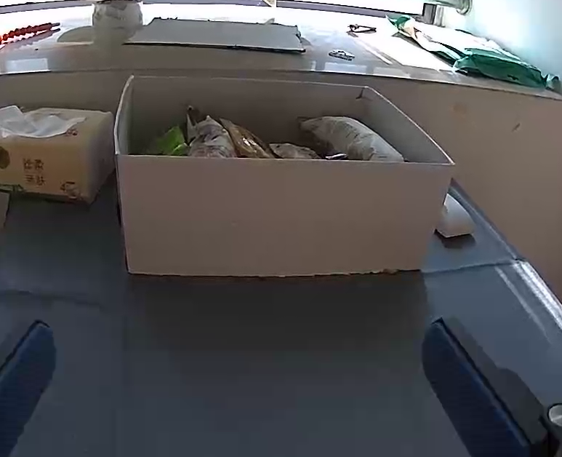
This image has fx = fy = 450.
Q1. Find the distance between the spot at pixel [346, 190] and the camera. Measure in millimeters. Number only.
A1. 362

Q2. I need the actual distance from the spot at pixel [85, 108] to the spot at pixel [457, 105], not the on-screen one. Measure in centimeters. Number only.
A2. 53.4

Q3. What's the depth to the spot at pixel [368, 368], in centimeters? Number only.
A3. 33.2

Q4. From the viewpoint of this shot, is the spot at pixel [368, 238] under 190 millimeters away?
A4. No.

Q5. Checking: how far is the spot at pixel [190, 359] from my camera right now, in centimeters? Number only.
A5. 32.0

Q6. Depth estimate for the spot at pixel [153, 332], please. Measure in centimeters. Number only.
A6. 33.5

